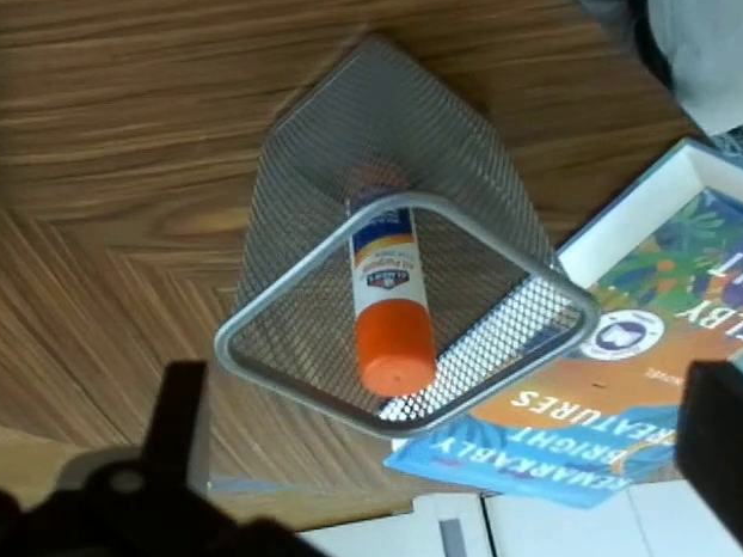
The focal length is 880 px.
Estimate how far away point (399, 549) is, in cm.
240.1
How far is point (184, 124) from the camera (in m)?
0.350
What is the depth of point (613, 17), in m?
0.873
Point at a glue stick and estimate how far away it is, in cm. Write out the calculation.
Location: (393, 337)
Edge pixels: (355, 310), (427, 300)
Size in the image = sqrt((427 - 355)^2 + (310 - 300)^2) = 73 px
Actual size: about 2.6 cm
Depth = focal length * actual size / size in the image = 880 * 2.6 / 73 = 31.3 cm
